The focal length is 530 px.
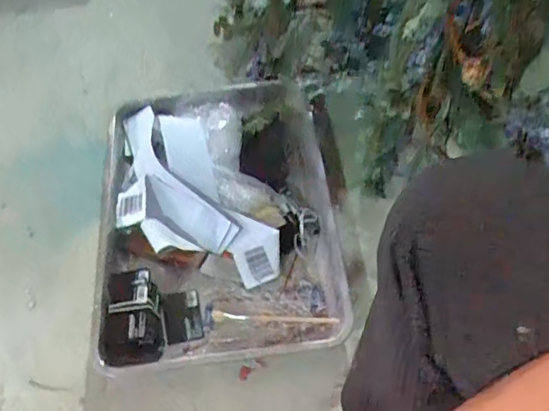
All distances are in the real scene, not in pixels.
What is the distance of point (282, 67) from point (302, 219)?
341 millimetres

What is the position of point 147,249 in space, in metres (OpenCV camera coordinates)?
(-0.190, 0.067, 0.794)

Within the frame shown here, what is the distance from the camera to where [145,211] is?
0.80 meters

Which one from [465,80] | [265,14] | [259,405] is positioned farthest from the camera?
[265,14]

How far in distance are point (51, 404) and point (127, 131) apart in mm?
455

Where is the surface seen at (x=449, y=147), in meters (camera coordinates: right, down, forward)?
(0.254, -0.084, 0.769)

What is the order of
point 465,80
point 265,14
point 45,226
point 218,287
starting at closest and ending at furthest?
point 465,80 < point 218,287 < point 45,226 < point 265,14

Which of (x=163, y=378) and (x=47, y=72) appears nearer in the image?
(x=163, y=378)

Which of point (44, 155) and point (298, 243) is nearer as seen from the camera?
point (298, 243)

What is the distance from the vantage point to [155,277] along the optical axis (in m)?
0.80

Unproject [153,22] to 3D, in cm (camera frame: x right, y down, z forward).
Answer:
(-23.7, -35.8, 103.4)

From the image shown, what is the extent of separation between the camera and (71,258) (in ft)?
2.62

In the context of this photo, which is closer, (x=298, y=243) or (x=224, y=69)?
(x=298, y=243)

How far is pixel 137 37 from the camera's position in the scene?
1082 mm

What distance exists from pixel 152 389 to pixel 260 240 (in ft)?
0.82

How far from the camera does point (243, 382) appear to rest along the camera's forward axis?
2.276 ft

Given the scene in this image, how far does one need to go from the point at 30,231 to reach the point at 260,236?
1.222 feet

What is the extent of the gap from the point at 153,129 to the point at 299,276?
1.126ft

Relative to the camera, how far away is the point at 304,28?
36.00 inches

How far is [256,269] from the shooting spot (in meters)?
0.76

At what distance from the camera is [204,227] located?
0.80 m

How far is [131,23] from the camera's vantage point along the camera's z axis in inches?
42.01

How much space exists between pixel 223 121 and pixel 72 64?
362 mm
